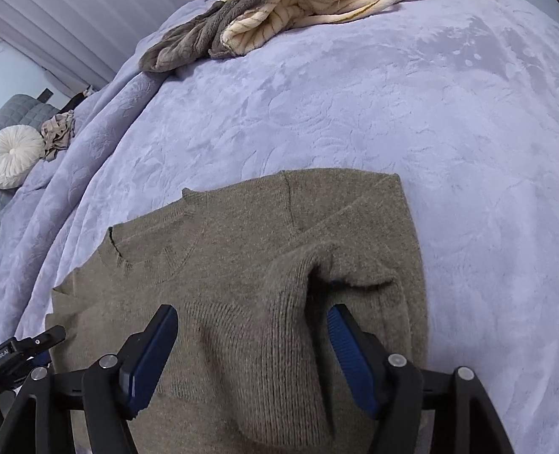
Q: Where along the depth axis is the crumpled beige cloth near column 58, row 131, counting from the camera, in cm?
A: 76.5 cm
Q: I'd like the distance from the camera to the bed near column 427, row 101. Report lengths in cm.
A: 18.1 cm
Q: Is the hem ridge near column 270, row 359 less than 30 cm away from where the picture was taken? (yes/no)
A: yes
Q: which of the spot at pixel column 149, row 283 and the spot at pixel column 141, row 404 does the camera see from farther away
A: the spot at pixel column 149, row 283
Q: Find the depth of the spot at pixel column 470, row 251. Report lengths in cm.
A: 12.8 cm
